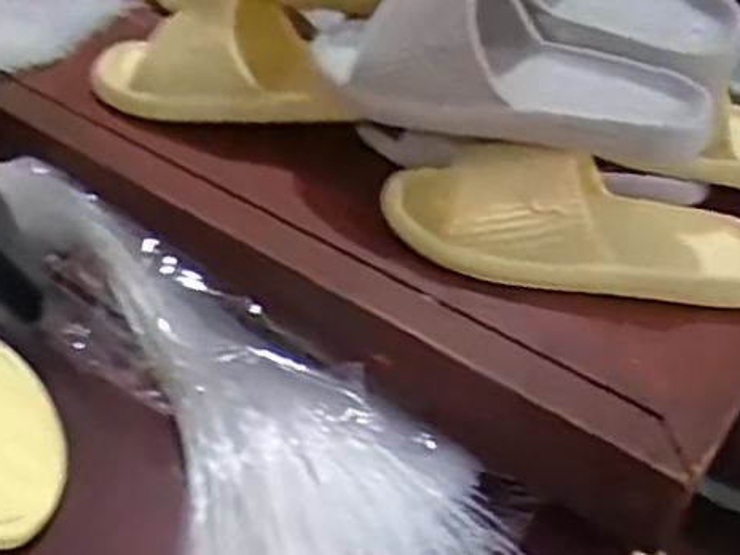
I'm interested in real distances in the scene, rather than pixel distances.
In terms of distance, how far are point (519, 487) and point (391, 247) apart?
0.540 ft

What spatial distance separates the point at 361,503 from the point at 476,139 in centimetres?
23.2

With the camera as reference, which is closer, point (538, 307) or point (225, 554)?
point (225, 554)

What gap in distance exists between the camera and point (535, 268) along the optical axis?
536 millimetres

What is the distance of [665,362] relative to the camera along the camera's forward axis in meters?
0.52

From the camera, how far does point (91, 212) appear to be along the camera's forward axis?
0.60m

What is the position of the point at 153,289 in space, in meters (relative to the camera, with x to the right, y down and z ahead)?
(-0.139, 0.008, 0.582)

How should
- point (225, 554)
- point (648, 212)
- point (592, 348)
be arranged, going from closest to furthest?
point (225, 554)
point (592, 348)
point (648, 212)

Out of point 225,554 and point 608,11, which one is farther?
point 608,11

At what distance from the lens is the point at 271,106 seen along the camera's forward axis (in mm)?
625

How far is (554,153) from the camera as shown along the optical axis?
551 millimetres

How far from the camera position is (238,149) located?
627 mm

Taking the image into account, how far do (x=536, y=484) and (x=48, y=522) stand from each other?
0.26 meters

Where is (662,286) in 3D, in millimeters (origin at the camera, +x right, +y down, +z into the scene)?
(176, 5, 530)

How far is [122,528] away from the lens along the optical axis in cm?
48.6

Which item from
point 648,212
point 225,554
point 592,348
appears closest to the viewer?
point 225,554

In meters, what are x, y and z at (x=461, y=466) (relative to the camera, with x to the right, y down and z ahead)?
(0.051, 0.106, 0.498)

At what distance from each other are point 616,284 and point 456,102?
14.6cm

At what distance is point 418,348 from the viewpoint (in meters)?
0.51

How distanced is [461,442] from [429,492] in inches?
1.93

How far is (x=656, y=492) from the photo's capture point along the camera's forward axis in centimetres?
45.3

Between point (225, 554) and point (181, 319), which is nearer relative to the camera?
point (225, 554)

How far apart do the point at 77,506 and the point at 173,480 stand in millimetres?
51
